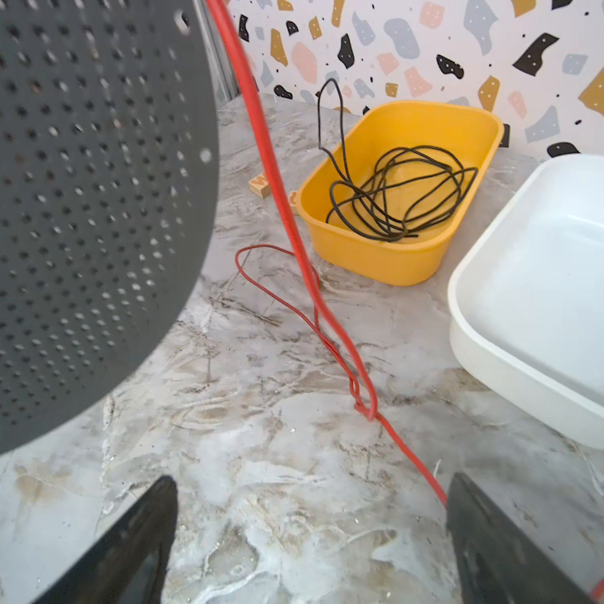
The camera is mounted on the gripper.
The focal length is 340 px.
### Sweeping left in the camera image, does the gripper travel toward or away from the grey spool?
toward

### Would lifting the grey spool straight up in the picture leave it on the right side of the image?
no

